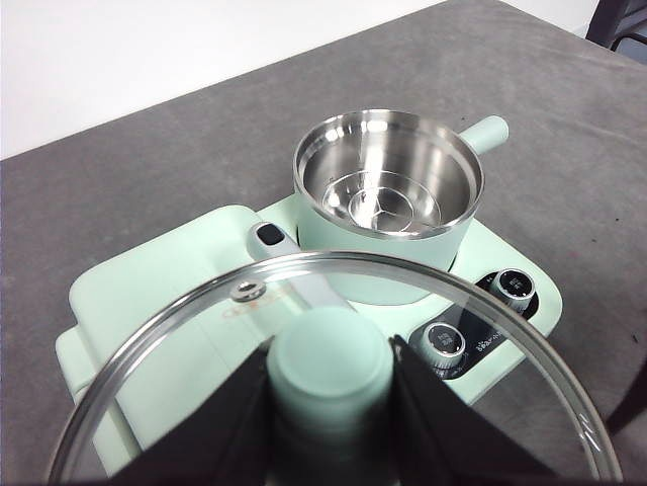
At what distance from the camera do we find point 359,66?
0.754 m

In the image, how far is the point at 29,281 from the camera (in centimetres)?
46.1

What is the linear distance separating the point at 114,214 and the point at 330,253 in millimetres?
416

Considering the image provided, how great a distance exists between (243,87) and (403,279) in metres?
0.598

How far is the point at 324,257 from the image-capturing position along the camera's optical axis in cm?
18.8

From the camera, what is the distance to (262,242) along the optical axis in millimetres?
343

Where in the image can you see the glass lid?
[193, 345]

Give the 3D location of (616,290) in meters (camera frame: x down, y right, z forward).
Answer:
(0.049, 0.296, 0.480)

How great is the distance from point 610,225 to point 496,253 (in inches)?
8.01

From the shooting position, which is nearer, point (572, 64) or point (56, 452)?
point (56, 452)

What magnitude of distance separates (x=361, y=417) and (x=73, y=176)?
57.4 centimetres

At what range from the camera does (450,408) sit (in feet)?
0.275

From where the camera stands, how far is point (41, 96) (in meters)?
0.568

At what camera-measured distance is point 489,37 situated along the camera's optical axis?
2.713 ft

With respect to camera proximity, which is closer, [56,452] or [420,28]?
[56,452]

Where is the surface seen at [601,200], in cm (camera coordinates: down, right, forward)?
(-5.2, 33.0, 56.5)

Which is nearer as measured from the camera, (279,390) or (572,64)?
(279,390)

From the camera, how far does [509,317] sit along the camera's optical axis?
6.48 inches
